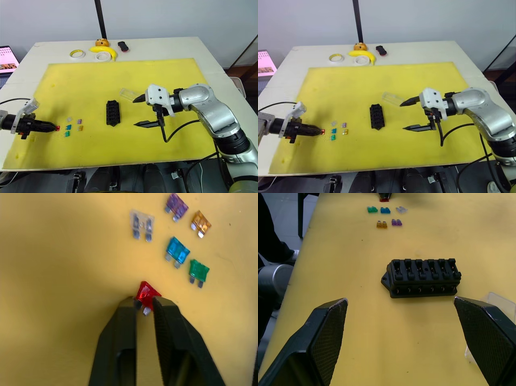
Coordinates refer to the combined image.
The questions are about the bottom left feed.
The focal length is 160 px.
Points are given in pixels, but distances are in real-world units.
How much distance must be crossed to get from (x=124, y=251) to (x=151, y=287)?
2.9 cm

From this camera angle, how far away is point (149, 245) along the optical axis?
111 millimetres

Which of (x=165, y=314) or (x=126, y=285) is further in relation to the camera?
(x=126, y=285)

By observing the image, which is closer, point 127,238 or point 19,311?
point 19,311

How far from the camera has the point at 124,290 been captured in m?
0.10

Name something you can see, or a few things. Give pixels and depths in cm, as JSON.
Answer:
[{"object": "red fuse", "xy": [147, 294], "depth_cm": 10.3}]

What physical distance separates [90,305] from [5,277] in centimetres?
4.1

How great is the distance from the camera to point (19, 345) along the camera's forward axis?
72 millimetres

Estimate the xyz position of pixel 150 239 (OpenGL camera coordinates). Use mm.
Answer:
(15, 35, -110)

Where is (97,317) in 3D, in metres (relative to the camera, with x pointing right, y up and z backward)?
(-0.018, -0.016, -0.088)

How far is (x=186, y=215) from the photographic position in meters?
0.14

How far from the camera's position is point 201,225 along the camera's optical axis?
138 mm

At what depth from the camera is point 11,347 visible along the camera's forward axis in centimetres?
7.1

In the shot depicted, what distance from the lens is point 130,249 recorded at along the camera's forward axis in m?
0.10

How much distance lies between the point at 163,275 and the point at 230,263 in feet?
0.30

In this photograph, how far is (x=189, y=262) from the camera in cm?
12.8

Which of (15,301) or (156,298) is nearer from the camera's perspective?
(15,301)

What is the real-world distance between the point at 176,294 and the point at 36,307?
0.296 ft
